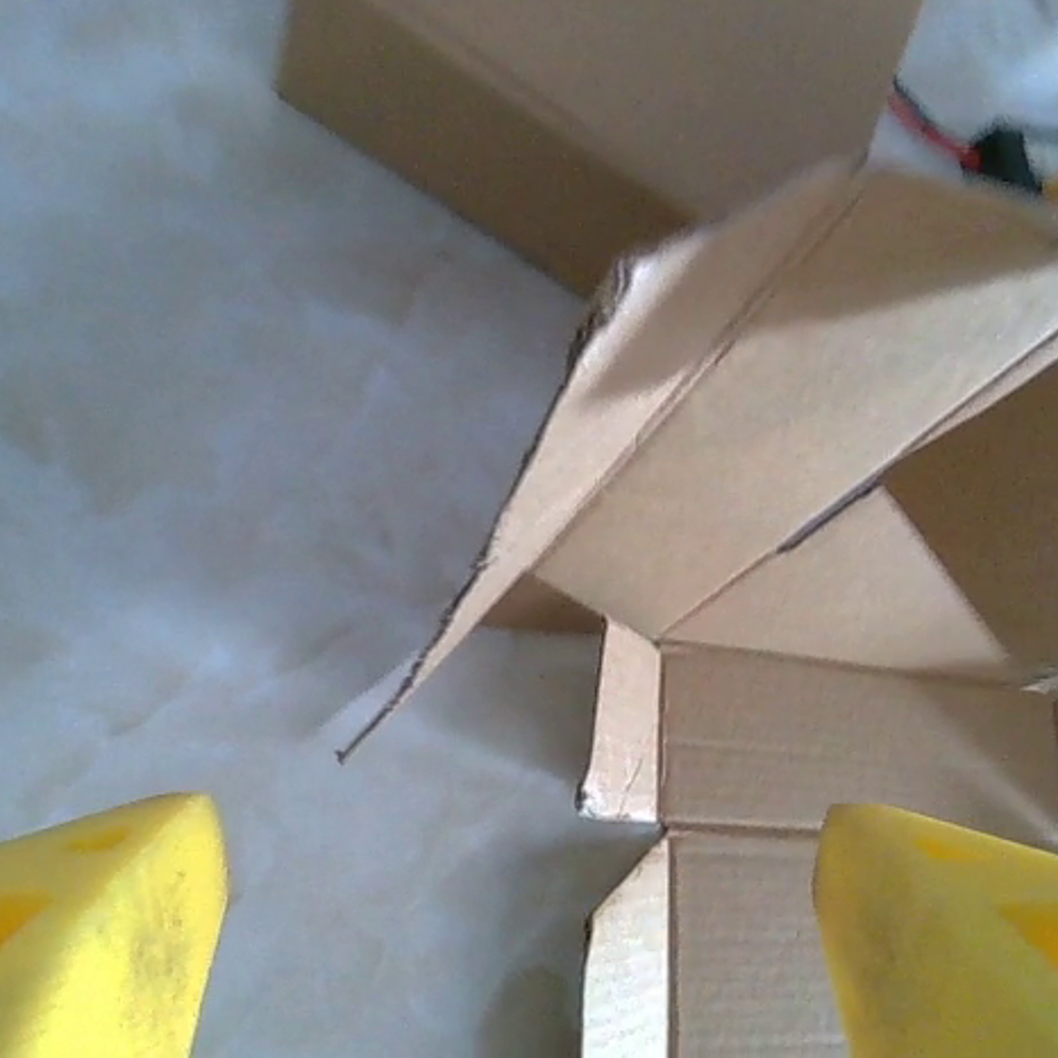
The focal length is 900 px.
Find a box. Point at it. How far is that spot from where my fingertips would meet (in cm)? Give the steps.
Where the fingertips would meet: at (521, 846), depth ≈ 9.4 cm
Box: at (598, 110), depth ≈ 22.2 cm
Forward = object depth - fingertip depth = 22.2 - 9.4 = 12.8 cm
Right of the fingertips ≈ 2.0 cm
Down from the fingertips ≈ -13.7 cm
Straight-line distance = √(forward² + right² + down²) = √(12.8² + 2.0² + (-13.7)²) = 18.9 cm
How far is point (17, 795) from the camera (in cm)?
18.3
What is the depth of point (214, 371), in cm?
22.2
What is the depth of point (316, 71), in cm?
23.6
